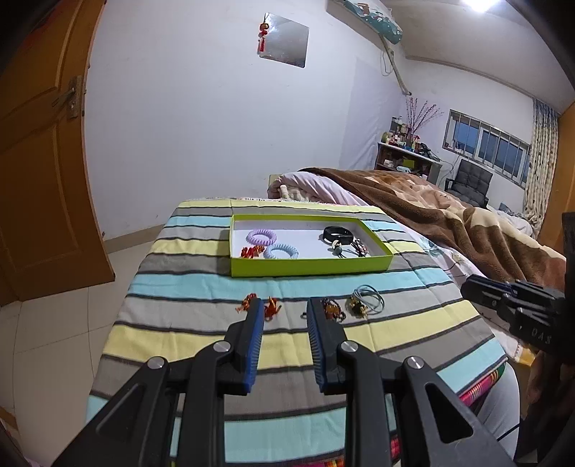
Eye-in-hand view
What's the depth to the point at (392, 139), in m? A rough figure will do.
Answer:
About 2.23 meters.
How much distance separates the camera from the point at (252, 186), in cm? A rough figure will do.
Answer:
About 157 centimeters.
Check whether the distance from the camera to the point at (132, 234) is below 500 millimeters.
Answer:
Nope.
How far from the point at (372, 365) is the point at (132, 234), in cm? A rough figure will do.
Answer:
About 145 centimeters.
